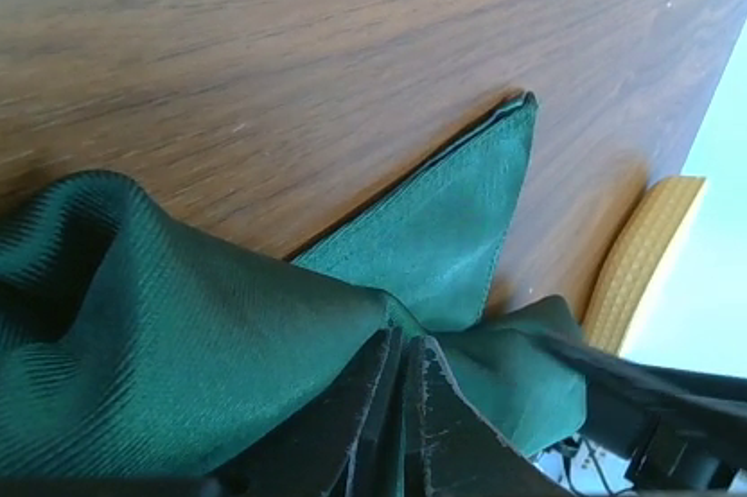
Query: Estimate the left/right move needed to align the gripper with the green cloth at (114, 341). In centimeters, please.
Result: 2.9 to the left
